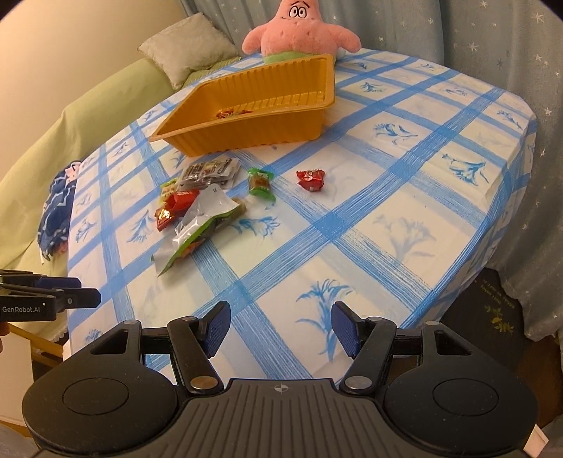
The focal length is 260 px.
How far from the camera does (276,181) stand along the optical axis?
0.303 meters

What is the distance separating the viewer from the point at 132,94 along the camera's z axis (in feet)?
3.685

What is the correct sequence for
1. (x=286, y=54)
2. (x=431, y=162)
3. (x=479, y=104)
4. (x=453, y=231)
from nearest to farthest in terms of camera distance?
1. (x=453, y=231)
2. (x=431, y=162)
3. (x=479, y=104)
4. (x=286, y=54)

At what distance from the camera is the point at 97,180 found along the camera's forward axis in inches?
18.44

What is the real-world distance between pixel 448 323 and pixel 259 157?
36.04 inches

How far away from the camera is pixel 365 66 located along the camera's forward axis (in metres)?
0.480

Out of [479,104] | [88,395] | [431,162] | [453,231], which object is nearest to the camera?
[88,395]

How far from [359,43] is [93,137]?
1.396 meters

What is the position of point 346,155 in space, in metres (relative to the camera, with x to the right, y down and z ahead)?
(0.080, -0.107, 0.300)

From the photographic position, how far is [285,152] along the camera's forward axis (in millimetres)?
334

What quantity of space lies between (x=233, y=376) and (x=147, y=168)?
1.288 feet

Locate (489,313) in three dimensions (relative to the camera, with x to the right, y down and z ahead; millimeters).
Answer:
(817, 270, 762)

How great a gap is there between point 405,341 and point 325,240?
162 mm

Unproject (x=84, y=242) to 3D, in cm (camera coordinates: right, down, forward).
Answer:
(-32.2, -0.2, 34.5)

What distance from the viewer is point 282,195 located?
287mm

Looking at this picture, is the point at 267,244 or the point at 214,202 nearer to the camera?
the point at 267,244

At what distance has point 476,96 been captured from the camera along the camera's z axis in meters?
0.335

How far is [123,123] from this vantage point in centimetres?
117.3

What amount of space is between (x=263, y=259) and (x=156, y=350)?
6.42 inches

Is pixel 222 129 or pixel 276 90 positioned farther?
pixel 276 90

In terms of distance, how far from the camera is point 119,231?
0.331 m

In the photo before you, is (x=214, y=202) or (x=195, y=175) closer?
(x=214, y=202)

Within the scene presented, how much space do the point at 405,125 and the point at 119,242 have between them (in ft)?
1.404
